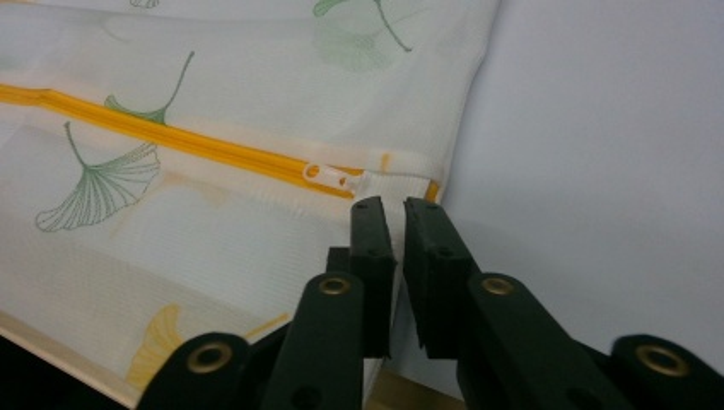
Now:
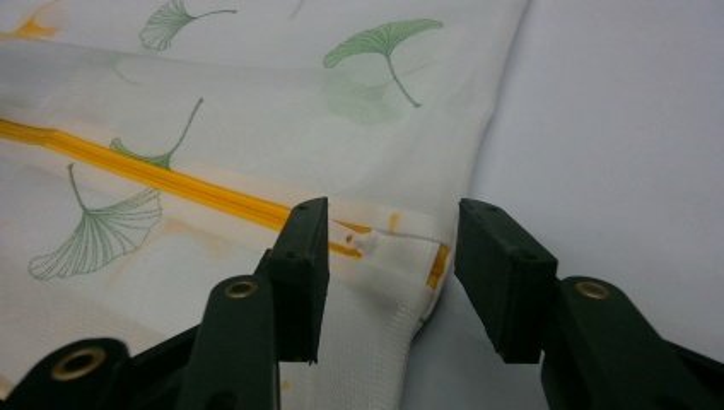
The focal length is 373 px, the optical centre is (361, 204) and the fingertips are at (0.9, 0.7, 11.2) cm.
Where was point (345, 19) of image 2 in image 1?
out of view
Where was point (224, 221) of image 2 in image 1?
[221, 171]
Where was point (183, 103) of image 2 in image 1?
[174, 58]
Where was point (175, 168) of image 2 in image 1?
[170, 122]
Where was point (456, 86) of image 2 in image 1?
[448, 29]
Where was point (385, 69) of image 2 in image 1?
[375, 15]
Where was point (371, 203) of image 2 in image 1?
[363, 145]
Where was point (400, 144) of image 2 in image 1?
[391, 88]
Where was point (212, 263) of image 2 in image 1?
[211, 211]
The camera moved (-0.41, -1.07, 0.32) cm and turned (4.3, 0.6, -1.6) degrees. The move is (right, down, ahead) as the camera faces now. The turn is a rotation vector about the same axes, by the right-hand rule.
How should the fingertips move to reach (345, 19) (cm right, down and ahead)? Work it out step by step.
Match in image 1: out of view, so can't triangulate
Estimated depth ≈ 20.9 cm
Right of the camera = (x − centre x) × depth ÷ focal length = (345 − 361) × 20.9 ÷ 373 = -0.9 cm
Down from the camera = (y − centre y) × depth ÷ focal length = (19 − 204) × 20.9 ÷ 373 = -10.4 cm
From the fingertips = (right, down, depth) − fingertips = (-0.9, -10.4, 20.9) − (0.9, 0.7, 11.2) = (-1.8, -11.1, 9.7) cm
Is that point where the fingertips would close? no
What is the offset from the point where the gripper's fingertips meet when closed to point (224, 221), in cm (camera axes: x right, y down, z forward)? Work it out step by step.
Match in image 1: (221, 171)
Lens distortion: small
Without the rotation = (221, 171) rotated by (-4.3, -0.6, 1.6) degrees = (218, 195)
Shift in y = 195 − 221 = -26 px
Pixels from centre = 195 − 204 = -9 px
Depth = (focal length × move down − pixels from centre × move ahead) ÷ shift = (373 × (-1.07) − (-9) × 0.32) ÷ (-26) = (-399.11 − (-2.88)) ÷ (-26) = -396.23 ÷ (-26) = 15.2 cm
Right of the camera = (x − centre x) × depth ÷ focal length = (224 − 361) × 15.2 ÷ 373 = -5.6 cm
Down from the camera = (y − centre y) × depth ÷ focal length = (221 − 204) × 15.2 ÷ 373 = 0.7 cm
From the fingertips = (right, down, depth) − fingertips = (-5.6, 0.7, 15.2) − (0.9, 0.7, 11.2) = (-6.5, 0.0, 4.0) cm
Is that point where the fingertips would close? no
